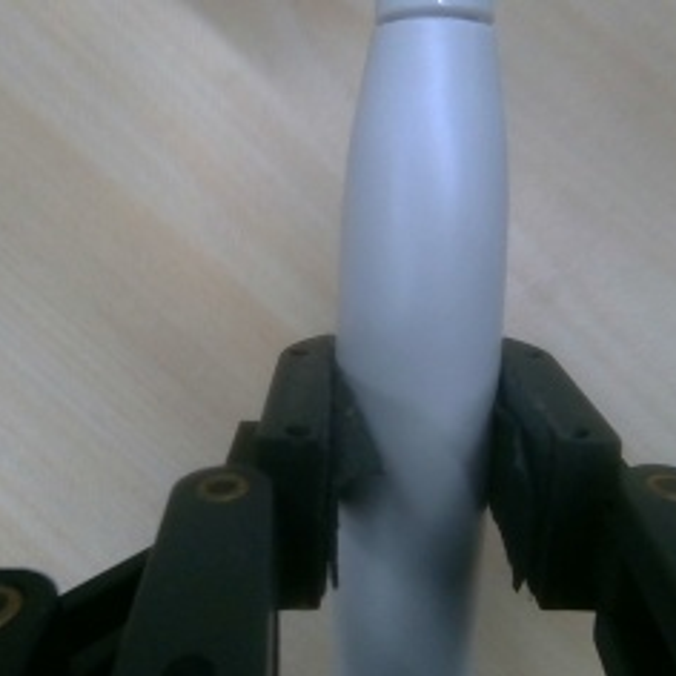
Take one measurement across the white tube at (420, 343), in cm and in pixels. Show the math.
Physical size ≈ 2.3 cm
Opposite edges: (338, 340), (498, 346)
Apparent size = √((498 − 338)² + (346 − 340)²) = 160 px
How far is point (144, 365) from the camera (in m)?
0.158
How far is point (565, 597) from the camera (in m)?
0.078
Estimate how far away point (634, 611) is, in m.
0.068
